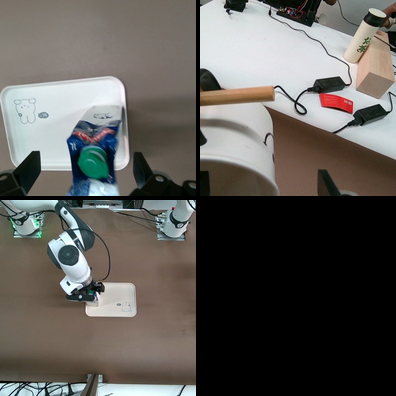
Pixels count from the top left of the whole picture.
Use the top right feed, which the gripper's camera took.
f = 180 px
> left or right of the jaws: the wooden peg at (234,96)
left
